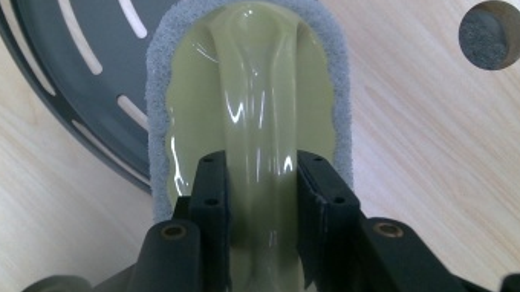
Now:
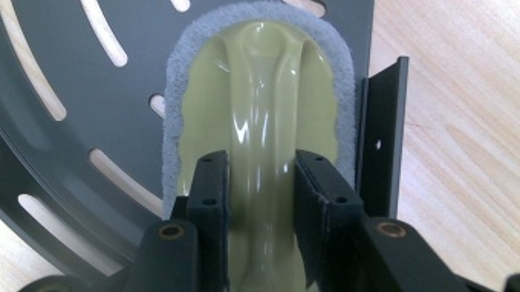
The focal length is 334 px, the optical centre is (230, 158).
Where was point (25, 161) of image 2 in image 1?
[71, 101]
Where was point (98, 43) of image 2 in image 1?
[127, 20]
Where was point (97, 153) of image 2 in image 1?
[123, 98]
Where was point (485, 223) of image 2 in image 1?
[391, 156]
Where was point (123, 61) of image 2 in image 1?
[144, 34]
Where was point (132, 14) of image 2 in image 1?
[152, 1]
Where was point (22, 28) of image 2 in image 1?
[72, 7]
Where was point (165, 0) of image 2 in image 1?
out of view
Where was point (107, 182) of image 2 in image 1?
[129, 119]
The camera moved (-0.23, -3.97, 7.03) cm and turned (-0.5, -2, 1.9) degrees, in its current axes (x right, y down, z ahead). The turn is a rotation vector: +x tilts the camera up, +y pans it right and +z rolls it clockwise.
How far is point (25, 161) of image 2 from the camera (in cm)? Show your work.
Match in image 1: (71, 101)
Lens distortion: small
With the camera's turn undone = (71, 101) rotated by (0.5, 2, -1.9) degrees = (83, 104)
Disparity in x = 83 - 25 = 58 px
Pixels from centre = 83 - 230 = -147 px
Depth = (focal length * move right - pixels from centre * move ahead) / disparity = (334 * (-0.23) - (-147) * 7.03) / 58 = (-76.82 - (-1033.41)) / 58 = 956.59 / 58 = 16.5 cm
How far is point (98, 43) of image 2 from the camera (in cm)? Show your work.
Match in image 1: (127, 20)
Lens distortion: small
With the camera's turn undone = (127, 20) rotated by (0.5, 2, -1.9) degrees = (135, 21)
Disparity in x = 135 - 98 = 37 px
Pixels from centre = 135 - 230 = -95 px
Depth = (focal length * move right - pixels from centre * move ahead) / disparity = (334 * (-0.23) - (-95) * 7.03) / 37 = (-76.82 - (-667.85)) / 37 = 591.03 / 37 = 16.0 cm
